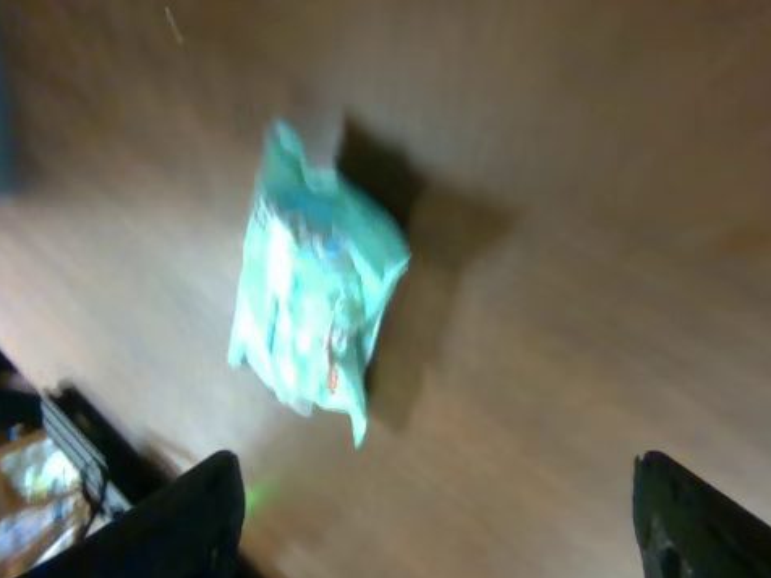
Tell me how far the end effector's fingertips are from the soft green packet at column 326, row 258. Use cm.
11.6 cm
